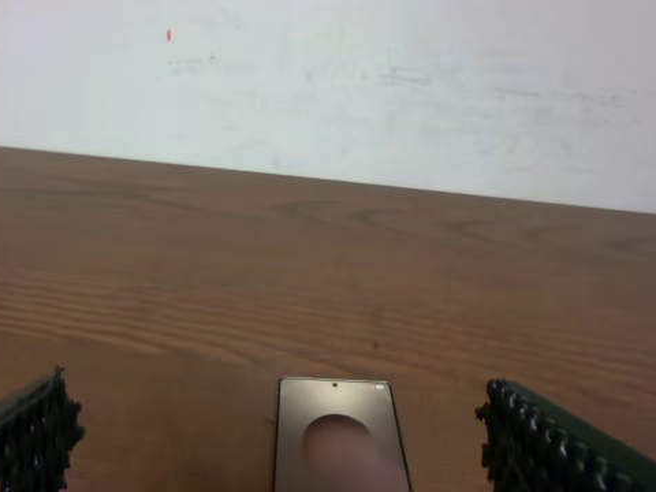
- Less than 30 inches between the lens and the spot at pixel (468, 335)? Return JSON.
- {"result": true}
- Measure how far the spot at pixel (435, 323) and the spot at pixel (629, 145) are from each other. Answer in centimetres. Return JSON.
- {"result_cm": 41.0}
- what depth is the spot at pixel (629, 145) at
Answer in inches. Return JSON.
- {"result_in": 23.4}
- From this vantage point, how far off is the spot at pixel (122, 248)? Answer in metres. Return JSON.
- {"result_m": 0.412}
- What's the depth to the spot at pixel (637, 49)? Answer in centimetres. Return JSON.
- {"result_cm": 53.6}
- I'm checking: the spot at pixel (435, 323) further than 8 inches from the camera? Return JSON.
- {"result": true}
